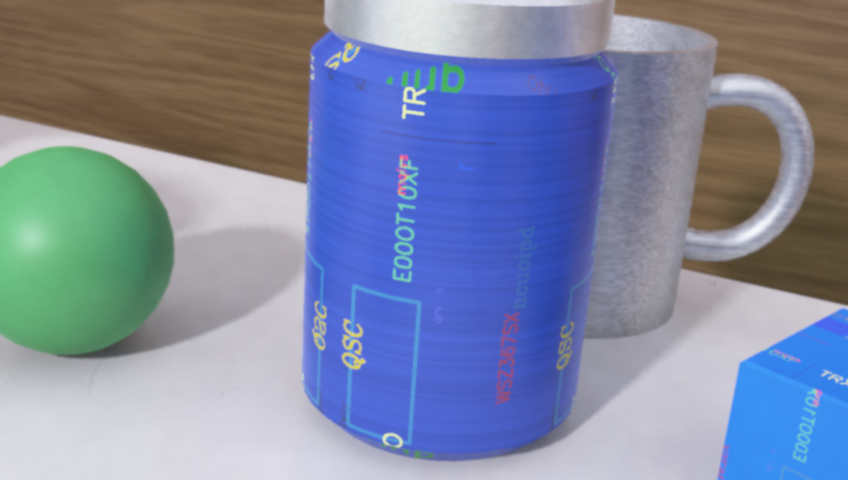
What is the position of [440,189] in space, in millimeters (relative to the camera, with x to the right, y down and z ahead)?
(4, -11, 232)

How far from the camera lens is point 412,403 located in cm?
25.1

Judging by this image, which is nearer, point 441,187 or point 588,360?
point 441,187

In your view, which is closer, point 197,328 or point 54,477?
point 54,477

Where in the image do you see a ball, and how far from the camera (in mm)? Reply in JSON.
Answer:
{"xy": [79, 250], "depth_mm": 271}

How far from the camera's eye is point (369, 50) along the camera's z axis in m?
0.235

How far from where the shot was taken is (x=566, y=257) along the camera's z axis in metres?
0.249

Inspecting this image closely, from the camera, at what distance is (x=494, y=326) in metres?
0.245

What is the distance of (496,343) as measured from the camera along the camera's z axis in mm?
247

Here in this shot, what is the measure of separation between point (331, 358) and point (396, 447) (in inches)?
1.03

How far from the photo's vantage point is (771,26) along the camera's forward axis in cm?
66.5

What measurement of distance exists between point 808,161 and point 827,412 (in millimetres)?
130

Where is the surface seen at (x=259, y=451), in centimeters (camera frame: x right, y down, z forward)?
(-4.0, 5.1, 26.2)

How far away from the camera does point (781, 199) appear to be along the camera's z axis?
344mm

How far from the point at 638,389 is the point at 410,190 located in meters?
0.108

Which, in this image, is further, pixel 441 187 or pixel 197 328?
pixel 197 328

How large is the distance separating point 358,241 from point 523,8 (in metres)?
0.063

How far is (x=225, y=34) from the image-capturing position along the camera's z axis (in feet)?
2.767
